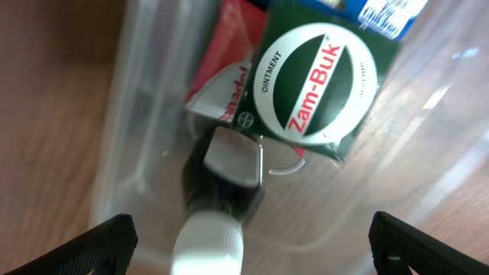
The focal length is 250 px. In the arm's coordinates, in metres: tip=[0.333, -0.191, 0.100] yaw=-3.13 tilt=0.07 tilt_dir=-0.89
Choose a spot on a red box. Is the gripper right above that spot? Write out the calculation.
Red box: pixel (221, 87)
Going straight down, the gripper lands at: (247, 171)
Gap right in the picture: about -0.016 m
Gap up in the picture: about 0.039 m
Picture right, in the arm's axes = (cos(yaw), sin(yaw)) = (cos(-3.13), sin(-3.13)) = (-1.000, -0.012)
Picture up, in the arm's axes = (-sin(yaw), cos(yaw)) = (0.012, -1.000)
Move = gap right * picture right + gap up * picture up = -0.016 * (-1.000, -0.012) + 0.039 * (0.012, -1.000) = (0.016, -0.039) m
New position = tip + move = (0.333, -0.191) + (0.016, -0.039) = (0.349, -0.230) m
Length of the move = sqrt(0.016^2 + (-0.039)^2) = 0.042 m
Lined up (within 0.02 m)? 0.042 >= 0.02, so no
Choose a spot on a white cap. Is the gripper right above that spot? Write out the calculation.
White cap: pixel (208, 238)
Going straight down, the gripper lands at: (247, 171)
Gap right in the picture: about -0.014 m
Gap up in the picture: about -0.009 m
Picture right, in the arm's axes = (cos(yaw), sin(yaw)) = (cos(-3.13), sin(-3.13)) = (-1.000, -0.012)
Picture up, in the arm's axes = (-sin(yaw), cos(yaw)) = (0.012, -1.000)
Move = gap right * picture right + gap up * picture up = -0.014 * (-1.000, -0.012) + (-0.009) * (0.012, -1.000) = (0.014, 0.009) m
New position = tip + move = (0.333, -0.191) + (0.014, 0.009) = (0.347, -0.182) m
Length of the move = sqrt(0.014^2 + 0.009^2) = 0.017 m
Lined up (within 0.02 m)? 0.017 < 0.02, so yes
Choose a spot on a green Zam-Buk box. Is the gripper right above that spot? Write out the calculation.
Green Zam-Buk box: pixel (317, 84)
Going straight down, the gripper lands at: (247, 171)
Gap right in the picture: about 0.032 m
Gap up in the picture: about 0.047 m
Picture right, in the arm's axes = (cos(yaw), sin(yaw)) = (cos(-3.13), sin(-3.13)) = (-1.000, -0.012)
Picture up, in the arm's axes = (-sin(yaw), cos(yaw)) = (0.012, -1.000)
Move = gap right * picture right + gap up * picture up = 0.032 * (-1.000, -0.012) + 0.047 * (0.012, -1.000) = (-0.031, -0.047) m
New position = tip + move = (0.333, -0.191) + (-0.031, -0.047) = (0.302, -0.238) m
Length of the move = sqrt((-0.031)^2 + (-0.047)^2) = 0.056 m
Lined up (within 0.02 m)? 0.056 >= 0.02, so no
